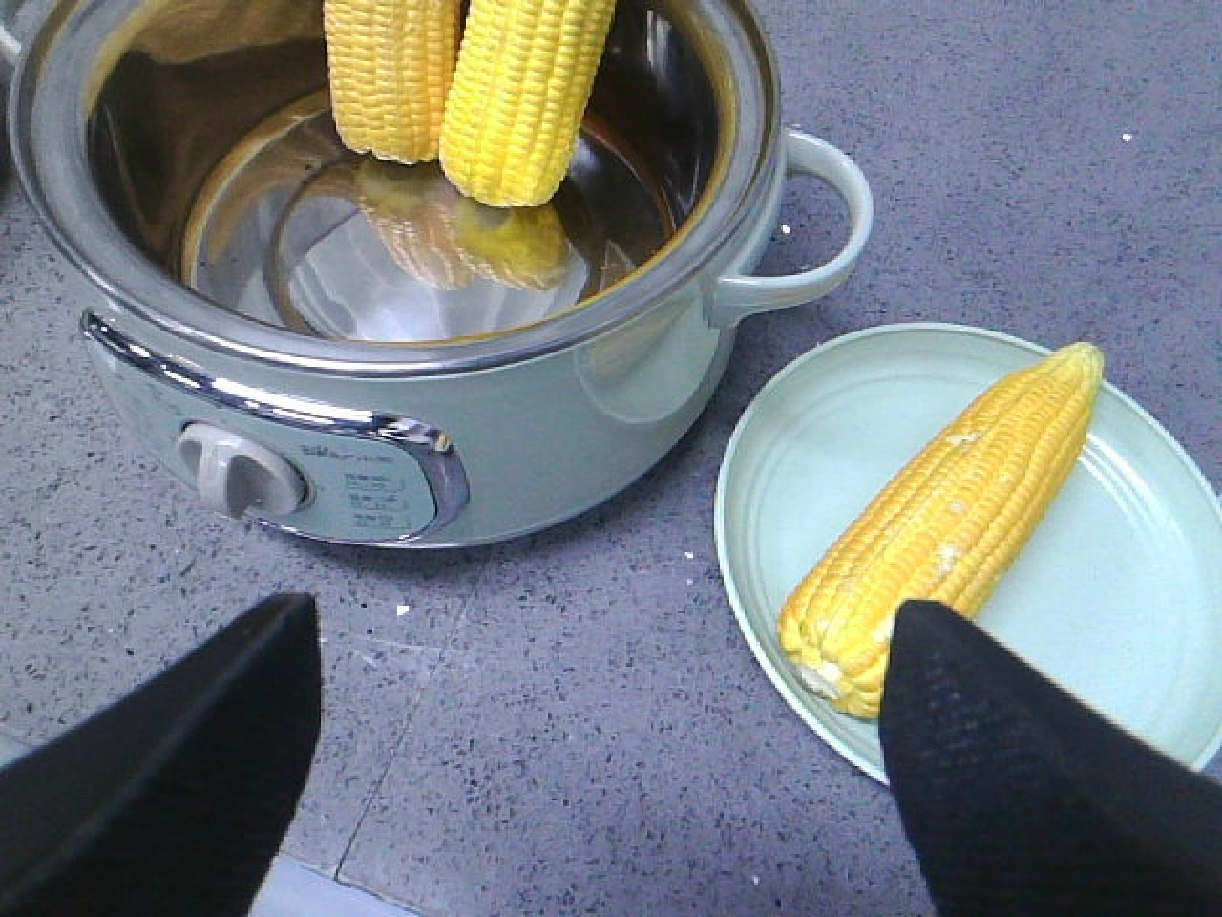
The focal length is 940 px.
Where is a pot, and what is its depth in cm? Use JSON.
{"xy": [485, 409], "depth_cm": 26.7}
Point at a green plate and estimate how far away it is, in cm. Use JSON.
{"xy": [1110, 602], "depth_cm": 36.3}
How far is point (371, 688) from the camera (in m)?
0.338
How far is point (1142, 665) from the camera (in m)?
0.347
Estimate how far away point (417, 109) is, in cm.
36.6
